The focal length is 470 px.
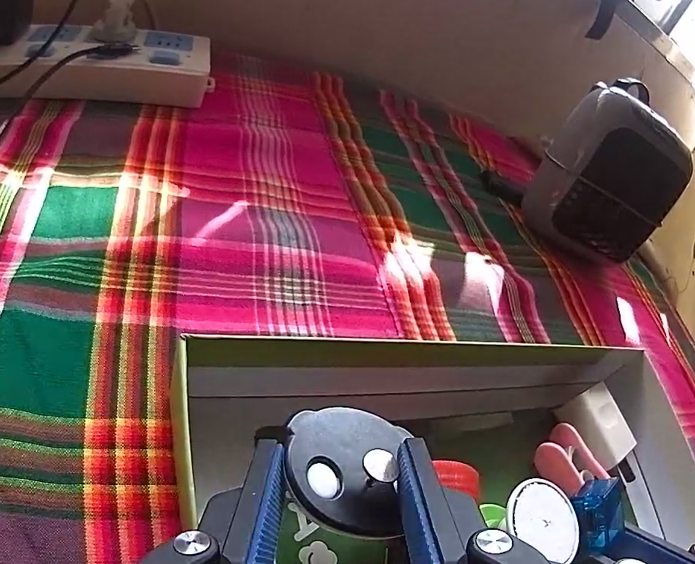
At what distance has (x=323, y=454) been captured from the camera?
0.114m

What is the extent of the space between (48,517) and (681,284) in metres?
0.660

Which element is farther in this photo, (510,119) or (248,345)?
(510,119)

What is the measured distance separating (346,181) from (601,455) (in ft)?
0.679

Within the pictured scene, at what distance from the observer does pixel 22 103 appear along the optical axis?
0.207m

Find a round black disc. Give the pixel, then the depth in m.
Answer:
(339, 470), 0.112 m

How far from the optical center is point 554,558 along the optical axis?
0.394 ft

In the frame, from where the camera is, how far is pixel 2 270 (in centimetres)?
14.6

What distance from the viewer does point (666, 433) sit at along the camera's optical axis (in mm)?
204

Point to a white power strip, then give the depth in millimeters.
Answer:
[35,71], 215 millimeters

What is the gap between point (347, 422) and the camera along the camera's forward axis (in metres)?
0.124

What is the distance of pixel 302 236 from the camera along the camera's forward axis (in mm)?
220

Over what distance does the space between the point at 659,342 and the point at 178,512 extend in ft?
1.247

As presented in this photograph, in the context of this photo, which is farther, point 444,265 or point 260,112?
point 260,112

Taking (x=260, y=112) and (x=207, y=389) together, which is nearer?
(x=207, y=389)

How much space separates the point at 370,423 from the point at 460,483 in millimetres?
36

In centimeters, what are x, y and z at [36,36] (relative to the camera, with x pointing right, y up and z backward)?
(-20.3, 17.2, -23.1)

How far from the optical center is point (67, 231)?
172 mm

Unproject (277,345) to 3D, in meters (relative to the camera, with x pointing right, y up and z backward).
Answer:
(-0.021, -0.019, -0.136)
